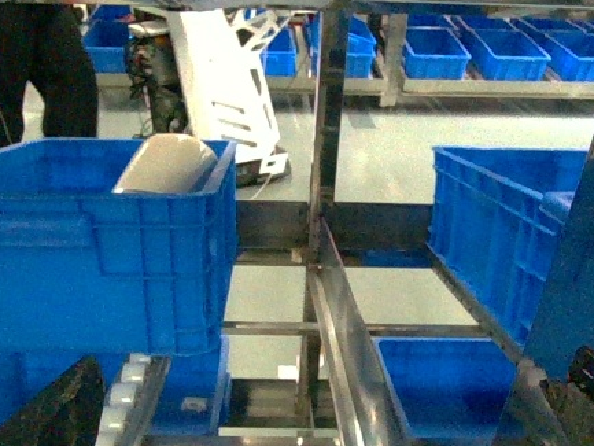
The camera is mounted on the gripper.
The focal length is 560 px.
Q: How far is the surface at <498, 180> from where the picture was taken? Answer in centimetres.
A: Around 63.9cm.
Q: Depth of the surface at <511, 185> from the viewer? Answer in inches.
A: That's 23.8in.
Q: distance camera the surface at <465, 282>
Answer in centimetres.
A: Roughly 73.7cm from the viewpoint.
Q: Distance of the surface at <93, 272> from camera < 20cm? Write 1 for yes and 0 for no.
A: 0
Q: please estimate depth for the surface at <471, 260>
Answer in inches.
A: Around 28.7in.
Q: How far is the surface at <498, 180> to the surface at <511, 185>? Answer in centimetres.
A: roughly 3.5cm
